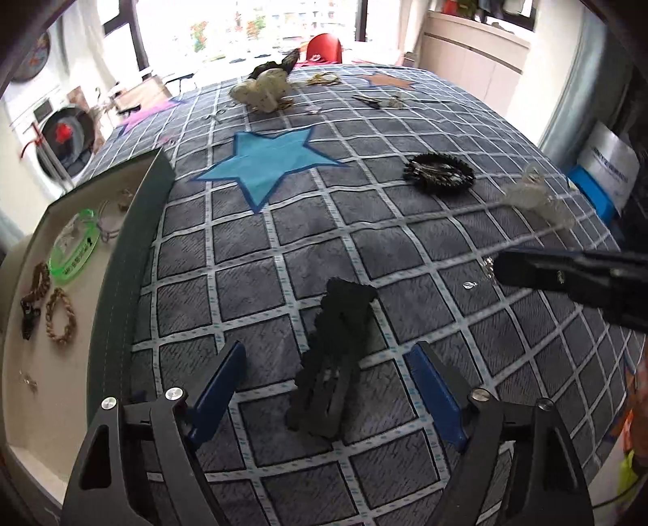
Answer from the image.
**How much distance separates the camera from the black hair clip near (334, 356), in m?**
Its depth is about 0.117 m.

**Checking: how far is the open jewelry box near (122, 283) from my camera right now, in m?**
Estimated at 0.114 m.

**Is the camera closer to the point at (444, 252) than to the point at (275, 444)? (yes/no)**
No.

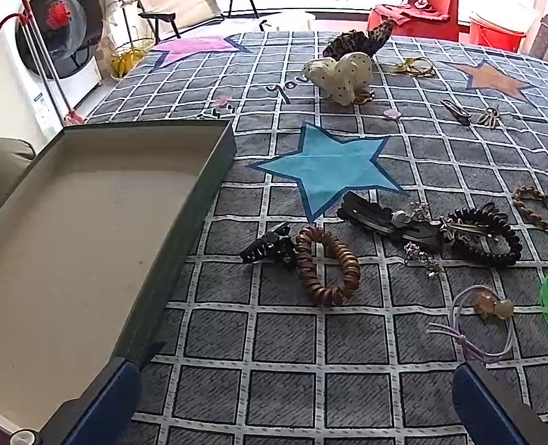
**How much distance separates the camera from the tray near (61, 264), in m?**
Its depth is about 0.271 m.

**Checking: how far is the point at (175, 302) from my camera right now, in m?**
Estimated at 0.243 m.

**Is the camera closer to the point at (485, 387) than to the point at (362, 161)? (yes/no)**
Yes.

